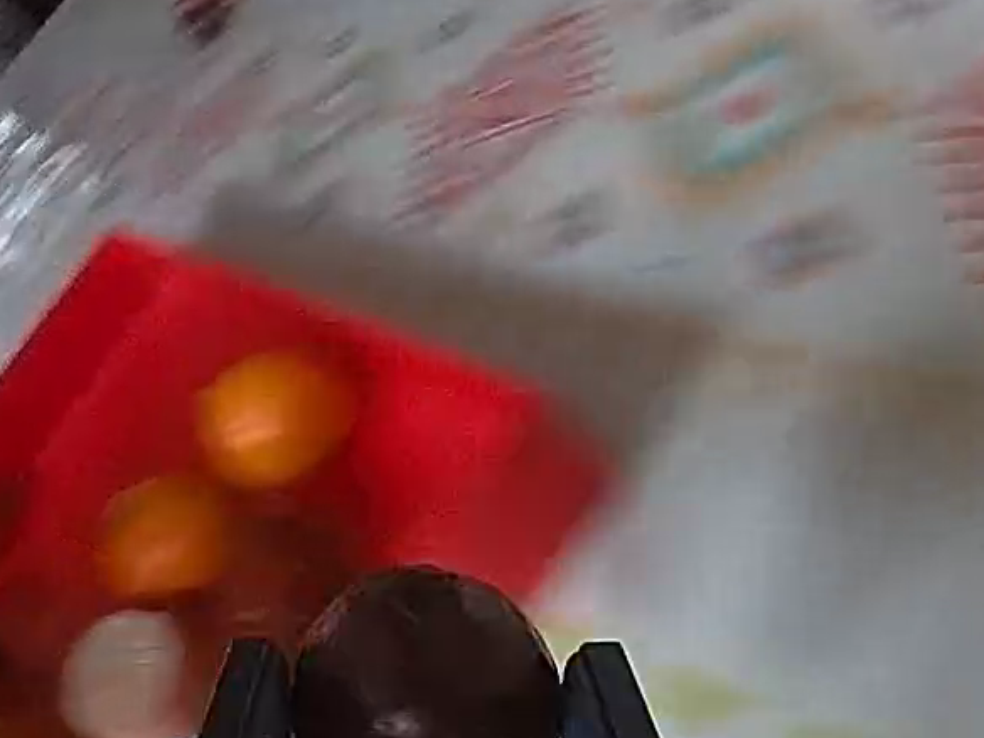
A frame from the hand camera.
**Question:** To pass between the orange near (277, 411) and the dark fruit near (427, 693) without going around either, which side of the orange near (277, 411) should the fingers skim past, right or left?
[A] right [B] left
**Answer:** A

**Question:** Leaving out the nearer of the orange near (277, 411) and the dark fruit near (427, 693) to the camera, is the orange near (277, 411) the one left?
[A] no [B] yes
**Answer:** B

**Question:** If the image's left-right axis were reversed, which side of the orange near (277, 411) would the dark fruit near (427, 693) be on: right or left?
[A] right [B] left
**Answer:** B

**Question:** For an observer way out past the dark fruit near (427, 693) and the orange near (277, 411), facing the camera, which would be the foreground object, the dark fruit near (427, 693) or the orange near (277, 411)?
[A] the dark fruit [B] the orange
**Answer:** B

